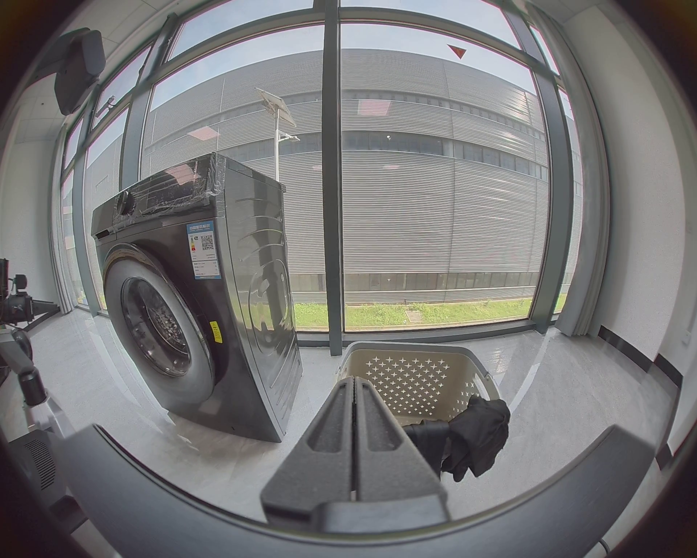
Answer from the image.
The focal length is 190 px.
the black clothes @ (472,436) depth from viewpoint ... 23.2 centimetres
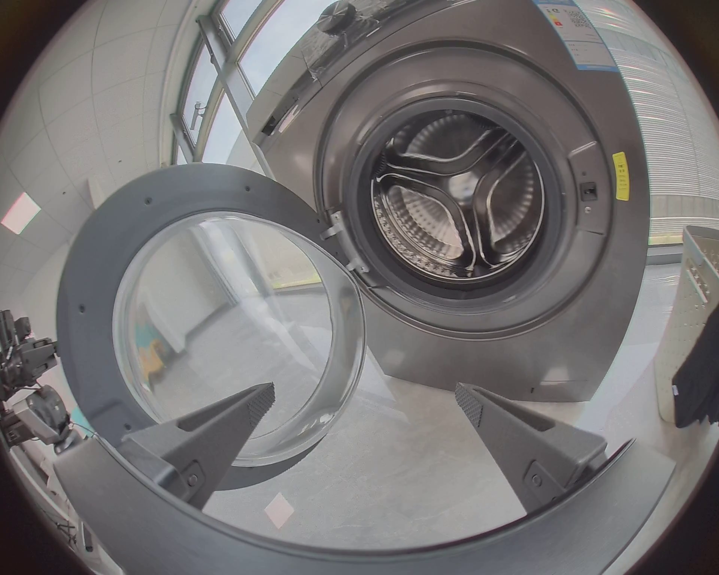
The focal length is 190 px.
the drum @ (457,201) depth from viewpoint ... 45.5 centimetres
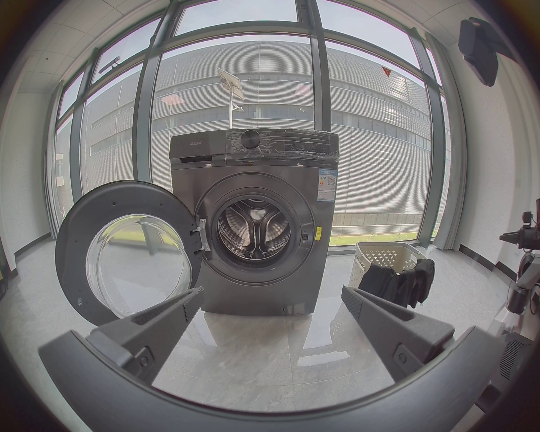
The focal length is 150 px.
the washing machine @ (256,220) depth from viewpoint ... 55.0 centimetres
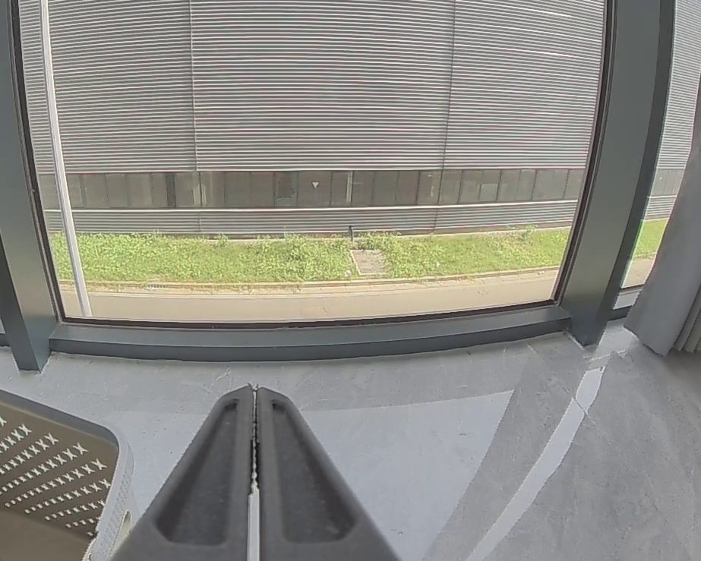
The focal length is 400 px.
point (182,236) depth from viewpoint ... 84.6 centimetres
